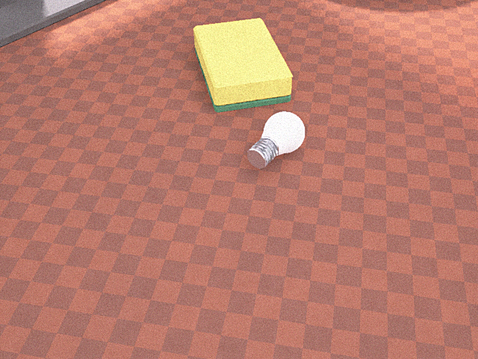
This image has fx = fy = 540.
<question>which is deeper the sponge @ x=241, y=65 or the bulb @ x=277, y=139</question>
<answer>the sponge</answer>
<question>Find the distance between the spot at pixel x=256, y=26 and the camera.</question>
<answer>488mm</answer>
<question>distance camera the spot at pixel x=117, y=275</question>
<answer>326mm</answer>
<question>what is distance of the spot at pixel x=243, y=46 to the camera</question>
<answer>463mm</answer>
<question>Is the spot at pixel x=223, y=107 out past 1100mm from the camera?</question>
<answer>no</answer>
